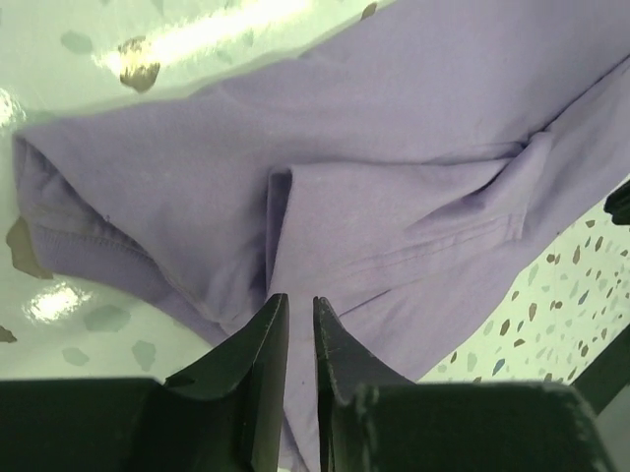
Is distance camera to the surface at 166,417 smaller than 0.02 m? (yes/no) no
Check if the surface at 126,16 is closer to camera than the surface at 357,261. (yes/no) yes
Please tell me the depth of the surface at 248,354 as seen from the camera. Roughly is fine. about 0.09 m
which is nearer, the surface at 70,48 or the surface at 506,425 the surface at 506,425
